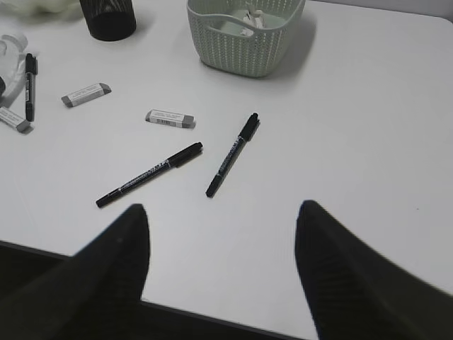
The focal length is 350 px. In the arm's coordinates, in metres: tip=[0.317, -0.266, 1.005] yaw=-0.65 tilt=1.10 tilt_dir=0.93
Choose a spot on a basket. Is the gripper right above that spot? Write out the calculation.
Basket: pixel (252, 56)
Spot straight below the gripper: below the picture
Error right in the picture ≈ 0.043 m
Error up in the picture ≈ 0.348 m
Picture right, in the arm's axes = (cos(yaw), sin(yaw)) = (cos(-0.65), sin(-0.65)) = (0.796, -0.605)
Picture up, in the arm's axes = (-sin(yaw), cos(yaw)) = (0.605, 0.796)
Move = error right × picture right + error up × picture up = 0.043 × (0.796, -0.605) + 0.348 × (0.605, 0.796) = (0.245, 0.251) m
New position = tip + move = (0.317, -0.266) + (0.245, 0.251) = (0.562, -0.015) m
Length of the move = √(0.245² + 0.251²) = 0.351 m
Lined up (within 0.02 m)? 0.351 ≥ 0.02, so no
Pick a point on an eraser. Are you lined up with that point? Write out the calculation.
Eraser: pixel (95, 91)
Spot straight below the gripper: below the picture
Error right in the picture ≈ -0.172 m
Error up in the picture ≈ 0.317 m
Picture right, in the arm's axes = (cos(yaw), sin(yaw)) = (cos(-0.65), sin(-0.65)) = (0.796, -0.605)
Picture up, in the arm's axes = (-sin(yaw), cos(yaw)) = (0.605, 0.796)
Move = error right × picture right + error up × picture up = -0.172 × (0.796, -0.605) + 0.317 × (0.605, 0.796) = (0.055, 0.356) m
New position = tip + move = (0.317, -0.266) + (0.055, 0.356) = (0.372, 0.090) m
Length of the move = √(0.055² + 0.356²) = 0.360 m
Lined up (within 0.02 m)? 0.360 ≥ 0.02, so no
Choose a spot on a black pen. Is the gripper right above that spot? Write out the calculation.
Black pen: pixel (192, 151)
Spot straight below the gripper: below the picture
Error right in the picture ≈ -0.035 m
Error up in the picture ≈ 0.212 m
Picture right, in the arm's axes = (cos(yaw), sin(yaw)) = (cos(-0.65), sin(-0.65)) = (0.796, -0.605)
Picture up, in the arm's axes = (-sin(yaw), cos(yaw)) = (0.605, 0.796)
Move = error right × picture right + error up × picture up = -0.035 × (0.796, -0.605) + 0.212 × (0.605, 0.796) = (0.100, 0.190) m
New position = tip + move = (0.317, -0.266) + (0.100, 0.190) = (0.417, -0.076) m
Length of the move = √(0.100² + 0.190²) = 0.215 m
Lined up (within 0.02 m)? 0.215 ≥ 0.02, so no
